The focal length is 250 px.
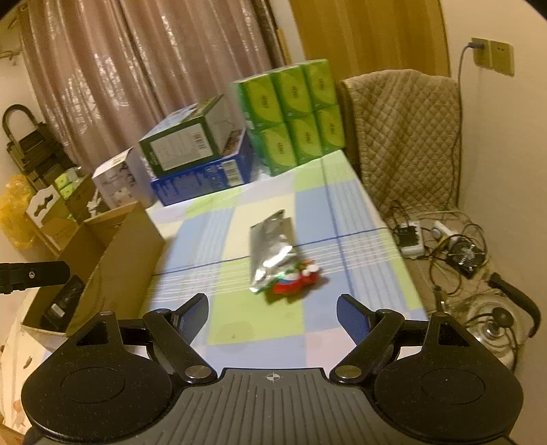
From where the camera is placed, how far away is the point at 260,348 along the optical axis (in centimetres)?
33.0

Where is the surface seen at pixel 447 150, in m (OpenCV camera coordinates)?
(0.599, -0.299, 0.694)

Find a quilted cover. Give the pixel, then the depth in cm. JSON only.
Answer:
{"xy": [403, 136], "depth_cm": 68.9}

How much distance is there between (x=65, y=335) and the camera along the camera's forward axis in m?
0.256

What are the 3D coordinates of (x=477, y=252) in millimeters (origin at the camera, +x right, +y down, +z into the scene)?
(645, 46, 616)

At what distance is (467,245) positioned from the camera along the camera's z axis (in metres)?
0.644

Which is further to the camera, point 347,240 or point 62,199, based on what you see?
point 62,199

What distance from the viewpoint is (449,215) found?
0.798 metres

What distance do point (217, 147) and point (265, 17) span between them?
1.109 metres

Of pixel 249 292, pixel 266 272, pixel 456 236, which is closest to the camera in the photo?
pixel 266 272

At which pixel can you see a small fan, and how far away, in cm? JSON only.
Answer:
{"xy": [465, 256], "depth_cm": 62.6}

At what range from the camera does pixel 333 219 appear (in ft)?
1.589

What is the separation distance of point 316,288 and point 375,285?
91 mm

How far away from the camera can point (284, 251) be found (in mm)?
368

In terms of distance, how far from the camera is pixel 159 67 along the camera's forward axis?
1.229m

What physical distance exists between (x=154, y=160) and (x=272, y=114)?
336mm

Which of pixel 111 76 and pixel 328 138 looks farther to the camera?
pixel 111 76

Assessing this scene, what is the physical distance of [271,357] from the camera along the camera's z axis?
0.315 metres

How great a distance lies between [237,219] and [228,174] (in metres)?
0.155
